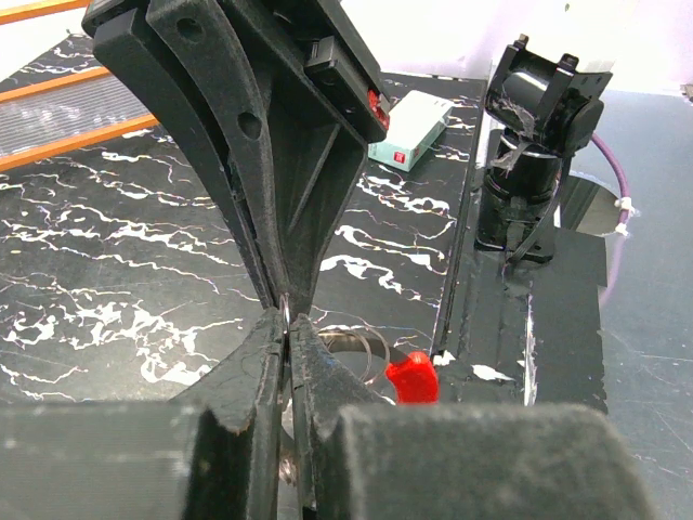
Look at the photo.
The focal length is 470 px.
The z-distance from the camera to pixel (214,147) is 157mm.
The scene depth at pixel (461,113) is 621mm.
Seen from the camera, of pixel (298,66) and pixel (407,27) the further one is pixel (407,27).
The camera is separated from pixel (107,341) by 372mm.
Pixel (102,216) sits 472mm from the camera.
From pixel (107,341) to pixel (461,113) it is 498mm.
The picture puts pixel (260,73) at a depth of 149mm.
